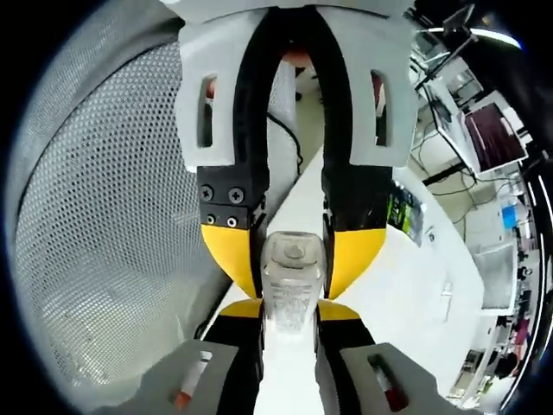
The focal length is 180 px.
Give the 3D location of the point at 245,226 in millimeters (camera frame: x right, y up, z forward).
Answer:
(-14, -3, 60)

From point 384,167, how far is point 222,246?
0.063 m

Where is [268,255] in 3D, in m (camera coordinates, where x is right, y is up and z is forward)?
(-0.008, -0.016, 0.073)

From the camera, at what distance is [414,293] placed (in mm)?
300

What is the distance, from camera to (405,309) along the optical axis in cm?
28.5

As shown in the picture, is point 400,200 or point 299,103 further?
point 299,103

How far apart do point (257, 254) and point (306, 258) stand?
20 mm

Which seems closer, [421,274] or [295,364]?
[295,364]

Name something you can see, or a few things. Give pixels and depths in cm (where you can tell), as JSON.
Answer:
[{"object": "long white desk", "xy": [380, 285], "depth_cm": 27.9}, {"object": "monitor", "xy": [494, 129]}]

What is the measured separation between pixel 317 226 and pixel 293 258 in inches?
7.95

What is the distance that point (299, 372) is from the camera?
20.5 cm

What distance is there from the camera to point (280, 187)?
0.849 ft

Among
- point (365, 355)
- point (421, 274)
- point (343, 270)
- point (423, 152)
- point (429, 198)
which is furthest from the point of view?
point (423, 152)

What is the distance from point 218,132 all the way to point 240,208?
2.6 centimetres

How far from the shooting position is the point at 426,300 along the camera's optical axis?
31.0 cm

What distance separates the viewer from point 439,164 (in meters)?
1.427

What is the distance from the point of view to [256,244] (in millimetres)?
70

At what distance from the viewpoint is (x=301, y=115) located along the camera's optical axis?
127.8 cm
